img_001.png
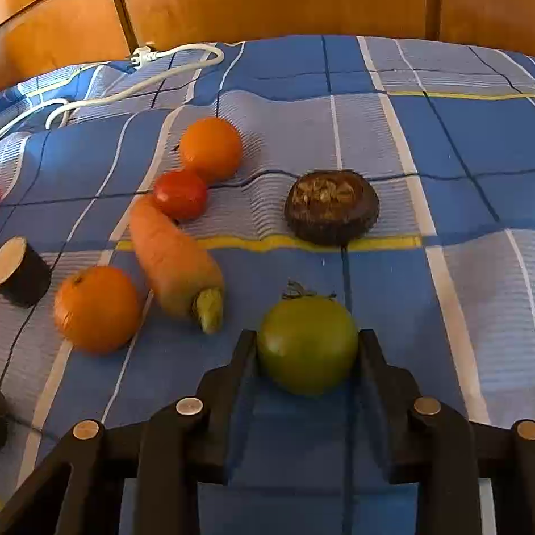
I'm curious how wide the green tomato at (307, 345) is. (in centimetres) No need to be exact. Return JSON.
{"answer_cm": 3}
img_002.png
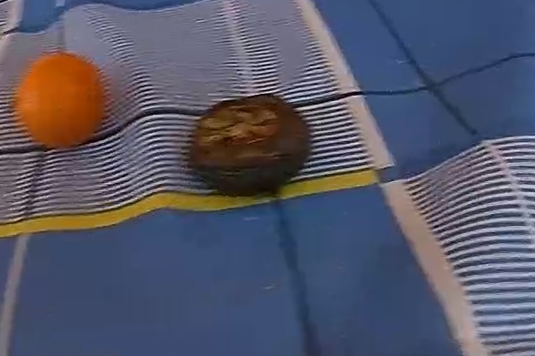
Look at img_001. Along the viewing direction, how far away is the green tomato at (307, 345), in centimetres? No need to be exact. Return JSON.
{"answer_cm": 10}
